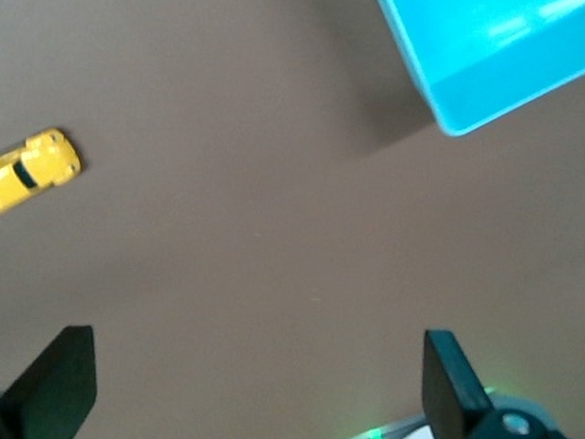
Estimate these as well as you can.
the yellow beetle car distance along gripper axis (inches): 12.8
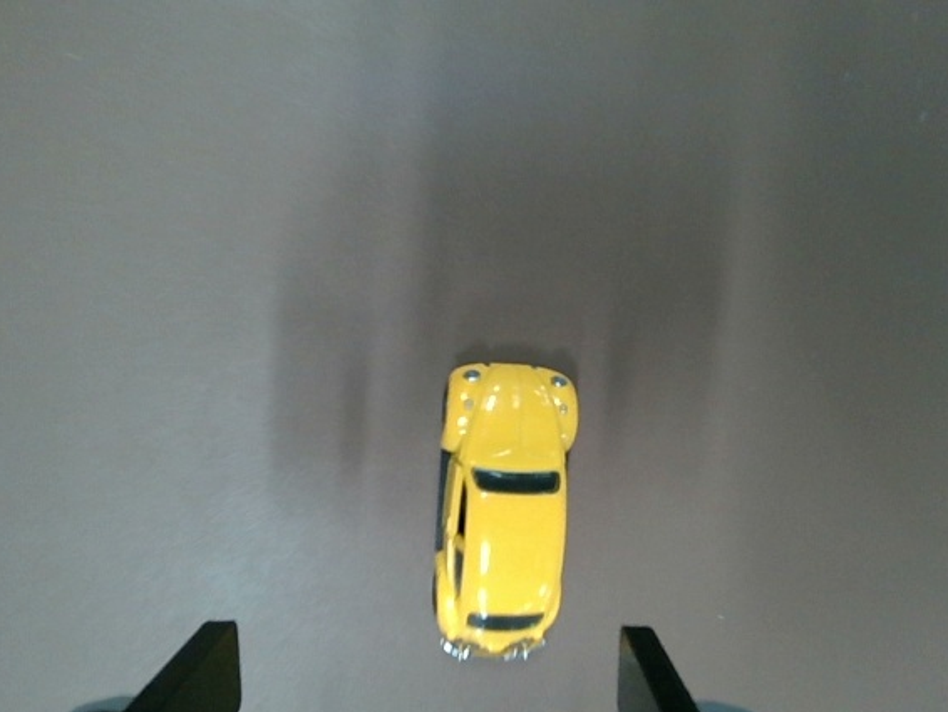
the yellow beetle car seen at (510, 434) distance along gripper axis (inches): 2.2
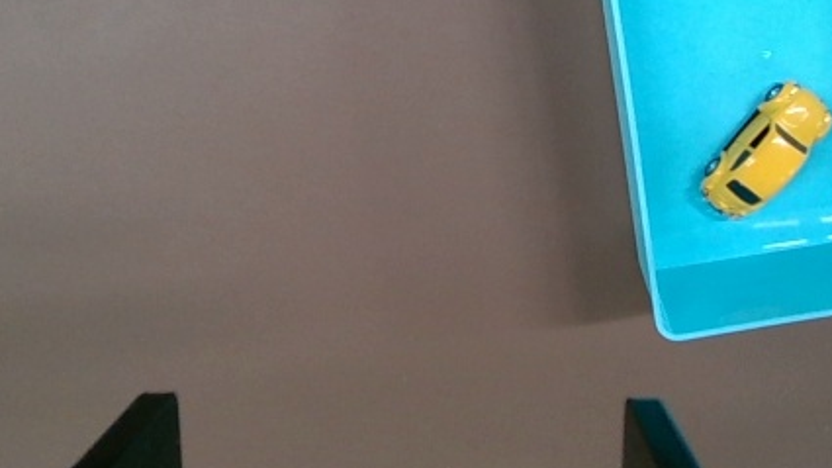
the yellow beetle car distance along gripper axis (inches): 14.8
